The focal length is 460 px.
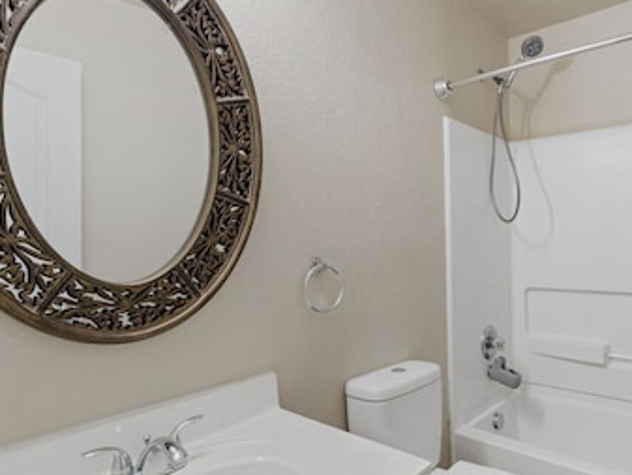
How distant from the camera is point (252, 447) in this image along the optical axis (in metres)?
1.10

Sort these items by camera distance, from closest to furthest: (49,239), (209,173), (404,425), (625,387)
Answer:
(49,239) → (209,173) → (404,425) → (625,387)

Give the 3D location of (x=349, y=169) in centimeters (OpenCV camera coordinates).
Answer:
(13, -23, 154)

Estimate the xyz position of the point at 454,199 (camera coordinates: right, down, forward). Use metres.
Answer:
(0.62, -0.17, 1.93)

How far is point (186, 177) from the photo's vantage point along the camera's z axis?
1.19 meters

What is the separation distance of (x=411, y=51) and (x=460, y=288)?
1.01m

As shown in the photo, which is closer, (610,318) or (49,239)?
(49,239)

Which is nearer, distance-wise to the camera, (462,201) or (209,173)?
(209,173)

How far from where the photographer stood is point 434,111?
1.87m

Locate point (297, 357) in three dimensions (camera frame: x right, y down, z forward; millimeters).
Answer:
(-38, 351, 1387)

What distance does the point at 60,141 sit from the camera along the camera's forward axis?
103cm

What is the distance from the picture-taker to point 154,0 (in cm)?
113

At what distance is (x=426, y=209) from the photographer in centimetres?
182

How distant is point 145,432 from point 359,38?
132 cm

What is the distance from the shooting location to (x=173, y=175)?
117cm

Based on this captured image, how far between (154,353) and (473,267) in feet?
4.66

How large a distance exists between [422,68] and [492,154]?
64cm

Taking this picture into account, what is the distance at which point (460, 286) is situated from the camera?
195cm

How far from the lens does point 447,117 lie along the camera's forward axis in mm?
1928

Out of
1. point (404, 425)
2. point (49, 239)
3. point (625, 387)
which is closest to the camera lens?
point (49, 239)

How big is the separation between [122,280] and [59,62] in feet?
1.51

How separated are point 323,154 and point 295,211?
0.70 ft
